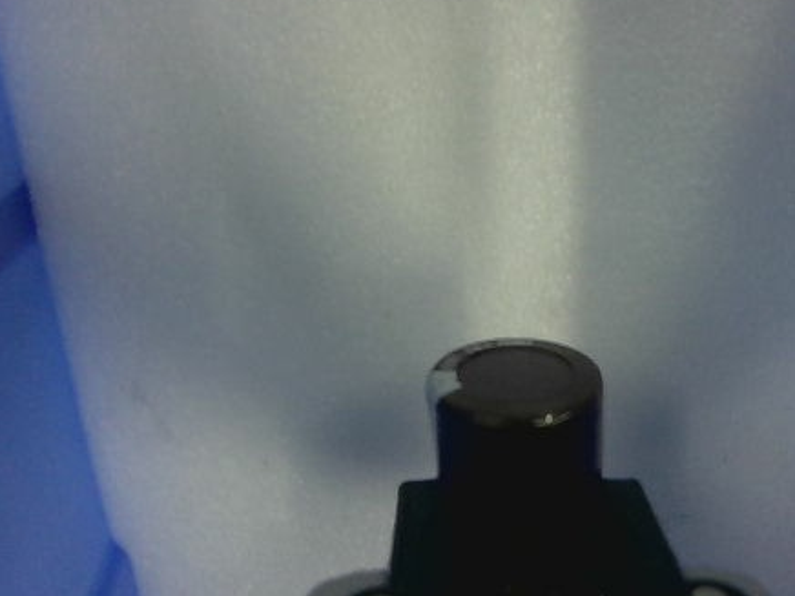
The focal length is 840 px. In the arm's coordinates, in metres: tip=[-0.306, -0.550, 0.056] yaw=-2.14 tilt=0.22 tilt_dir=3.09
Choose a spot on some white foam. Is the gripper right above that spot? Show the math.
White foam: at (418, 92)
Where the gripper would land: (520, 531)
Error right in the image: about -0.014 m
Error up in the image: about 0.078 m
Image right, in the arm's axes = (cos(yaw), sin(yaw)) = (cos(-2.14), sin(-2.14)) = (-0.539, -0.842)
Image up, in the arm's axes = (-sin(yaw), cos(yaw)) = (0.842, -0.539)
Move = error right * image right + error up * image up = -0.014 * (-0.539, -0.842) + 0.078 * (0.842, -0.539) = (0.073, -0.030) m
New position = tip + move = (-0.306, -0.550) + (0.073, -0.030) = (-0.233, -0.580) m
Distance to move = sqrt(0.073^2 + (-0.030)^2) = 0.079 m
Lined up (within 0.02 m)? 0.079 >= 0.02, so no
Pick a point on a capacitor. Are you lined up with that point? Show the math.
Capacitor: at (515, 449)
Where the gripper would land: (520, 531)
Error right in the image: about -0.003 m
Error up in the image: about 0.028 m
Image right, in the arm's axes = (cos(yaw), sin(yaw)) = (cos(-2.14), sin(-2.14)) = (-0.539, -0.842)
Image up, in the arm's axes = (-sin(yaw), cos(yaw)) = (0.842, -0.539)
Move = error right * image right + error up * image up = -0.003 * (-0.539, -0.842) + 0.028 * (0.842, -0.539) = (0.025, -0.013) m
New position = tip + move = (-0.306, -0.550) + (0.025, -0.013) = (-0.281, -0.563) m
Distance to move = sqrt(0.025^2 + (-0.013)^2) = 0.028 m
Lined up (within 0.02 m)? 0.028 >= 0.02, so no
